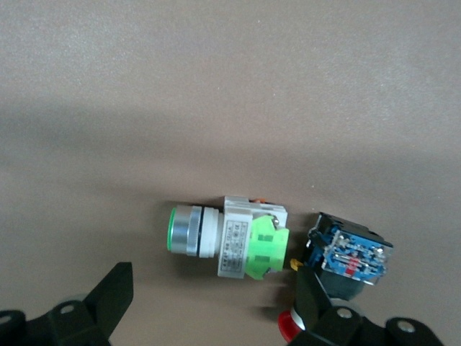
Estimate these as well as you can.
**how far is the black-and-blue red-capped button at (348,256) away from the gripper tips
(a) 4 centimetres (b) 8 centimetres**
b

**how far is the grey-white green-faced button at (230,238) away from the gripper tips
(a) 4 centimetres (b) 14 centimetres (c) 26 centimetres (d) 8 centimetres**
a

